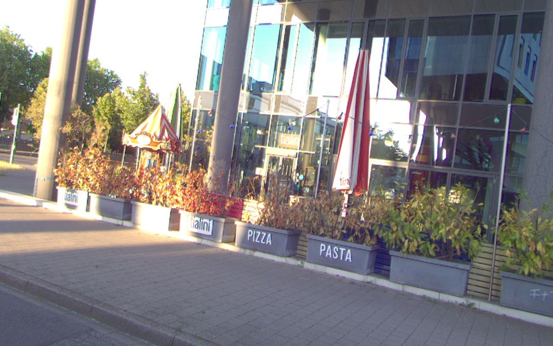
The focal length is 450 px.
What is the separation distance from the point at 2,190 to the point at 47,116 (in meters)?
3.34

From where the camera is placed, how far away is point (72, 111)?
12151 mm

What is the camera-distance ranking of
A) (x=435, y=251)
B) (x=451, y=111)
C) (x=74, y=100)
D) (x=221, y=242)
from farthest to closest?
1. (x=451, y=111)
2. (x=74, y=100)
3. (x=221, y=242)
4. (x=435, y=251)

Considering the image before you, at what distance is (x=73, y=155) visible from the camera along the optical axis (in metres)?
11.7

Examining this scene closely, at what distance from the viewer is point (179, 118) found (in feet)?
50.3

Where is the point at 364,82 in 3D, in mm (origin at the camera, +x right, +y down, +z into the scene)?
(2090, -2056, 10715)

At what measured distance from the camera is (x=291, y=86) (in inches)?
674

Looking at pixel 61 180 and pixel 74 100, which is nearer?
pixel 61 180

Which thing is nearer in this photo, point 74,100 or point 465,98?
point 74,100

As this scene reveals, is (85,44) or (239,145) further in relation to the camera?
(239,145)

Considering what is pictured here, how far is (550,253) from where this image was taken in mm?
5349

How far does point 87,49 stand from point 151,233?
25.6 ft

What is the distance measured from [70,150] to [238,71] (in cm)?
488

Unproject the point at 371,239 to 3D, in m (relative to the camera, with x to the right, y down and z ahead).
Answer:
(1.38, 0.94, 6.58)

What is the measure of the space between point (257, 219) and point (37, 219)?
14.1 feet

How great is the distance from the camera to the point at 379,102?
50.7 feet

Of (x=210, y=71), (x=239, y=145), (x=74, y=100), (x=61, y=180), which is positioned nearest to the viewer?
(x=61, y=180)

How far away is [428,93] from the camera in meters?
14.9

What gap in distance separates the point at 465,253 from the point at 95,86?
2998 inches

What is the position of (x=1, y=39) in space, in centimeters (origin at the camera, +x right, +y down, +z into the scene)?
(-4252, -1975, 6775)

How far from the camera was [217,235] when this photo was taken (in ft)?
25.3

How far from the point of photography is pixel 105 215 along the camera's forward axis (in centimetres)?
903

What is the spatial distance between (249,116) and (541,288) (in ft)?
47.5
